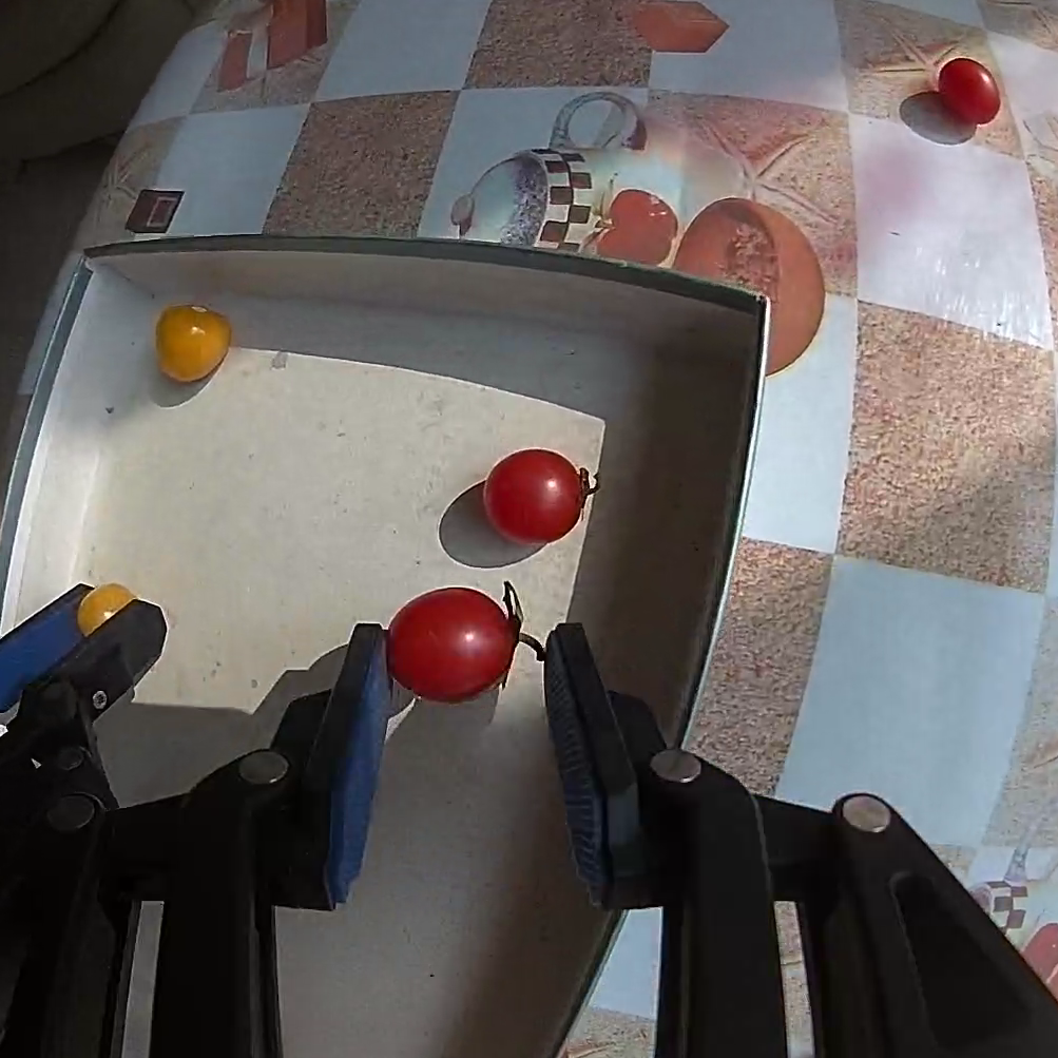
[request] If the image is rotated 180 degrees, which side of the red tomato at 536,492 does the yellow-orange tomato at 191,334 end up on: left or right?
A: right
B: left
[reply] A: right
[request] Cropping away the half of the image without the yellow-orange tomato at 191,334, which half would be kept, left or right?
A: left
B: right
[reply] A: left
